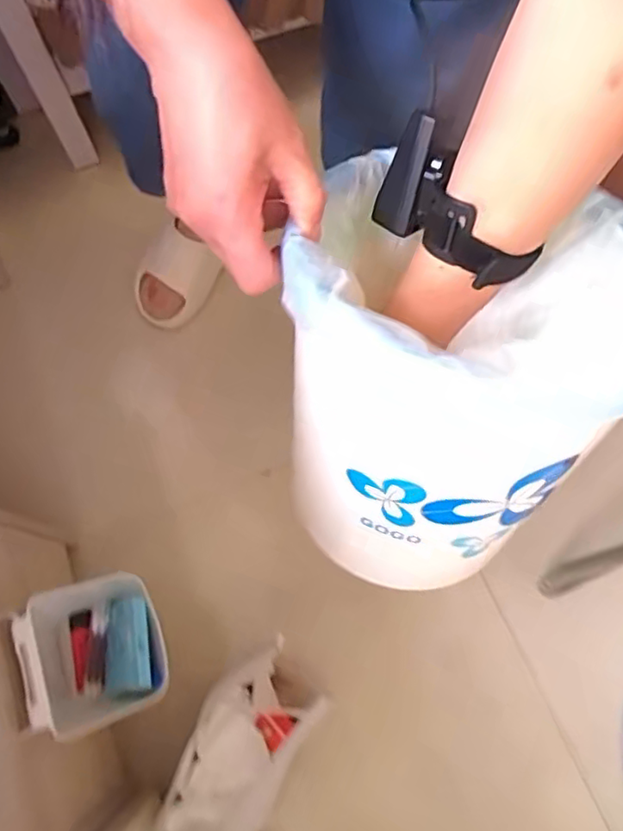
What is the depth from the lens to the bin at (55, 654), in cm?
56.4
